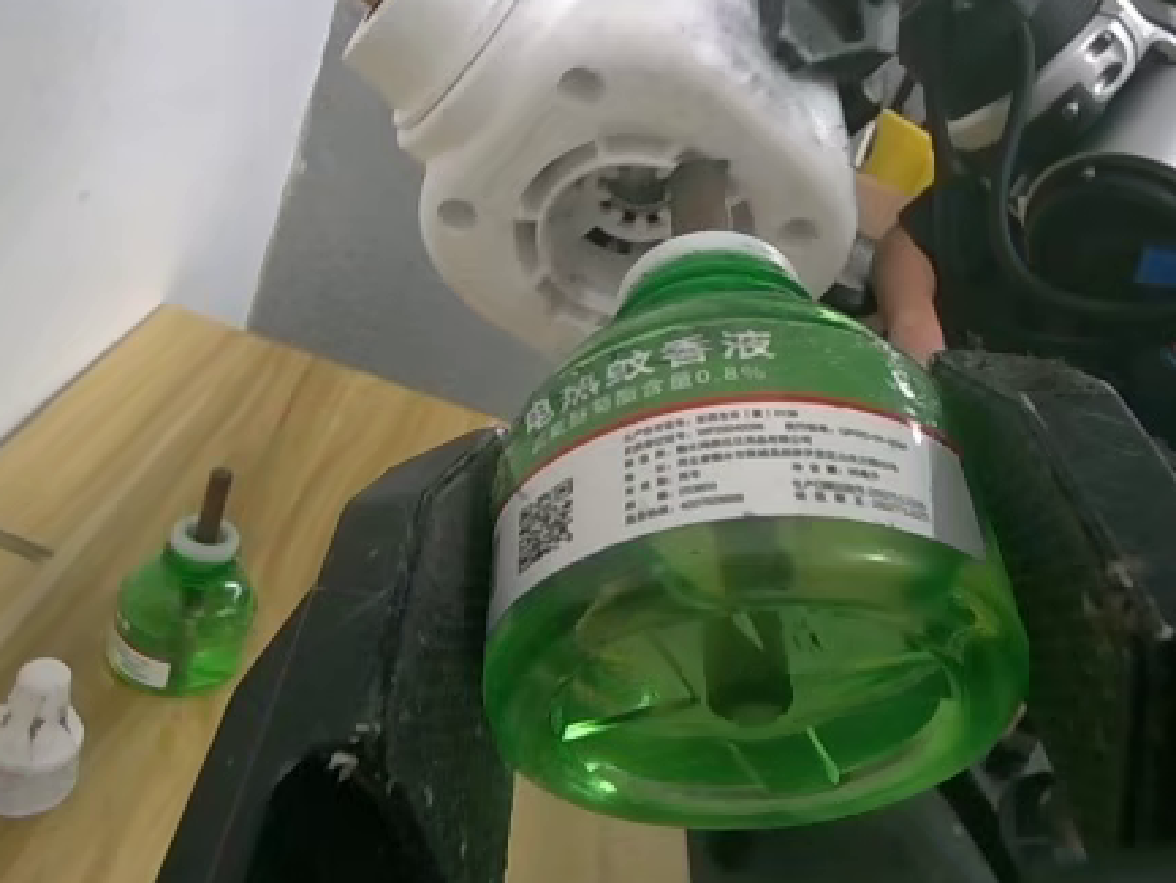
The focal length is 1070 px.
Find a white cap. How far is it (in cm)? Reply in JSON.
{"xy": [28, 737], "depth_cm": 27.0}
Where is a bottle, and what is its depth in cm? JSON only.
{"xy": [745, 547], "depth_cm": 7.1}
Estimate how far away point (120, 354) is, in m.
0.479
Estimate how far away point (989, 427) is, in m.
0.083
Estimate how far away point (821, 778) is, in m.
0.090
